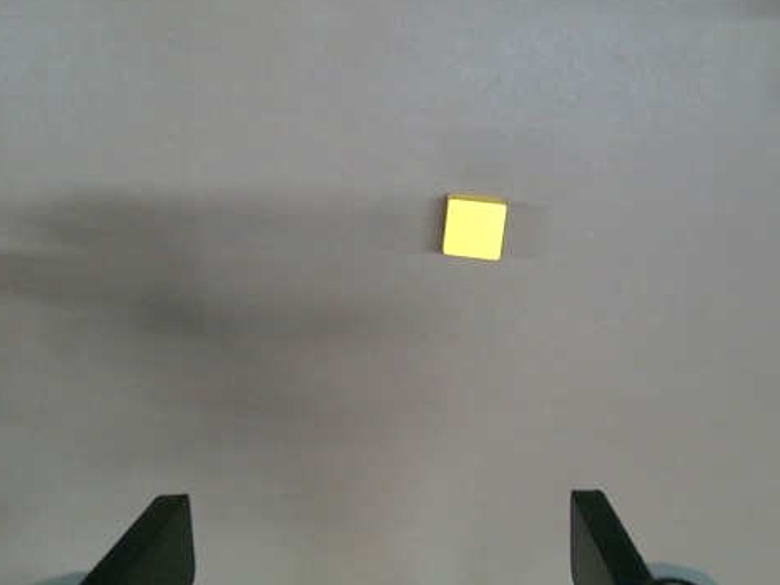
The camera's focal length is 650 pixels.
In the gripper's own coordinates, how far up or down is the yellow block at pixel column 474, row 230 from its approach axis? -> up by 4.9 cm
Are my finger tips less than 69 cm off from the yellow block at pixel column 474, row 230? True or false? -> true
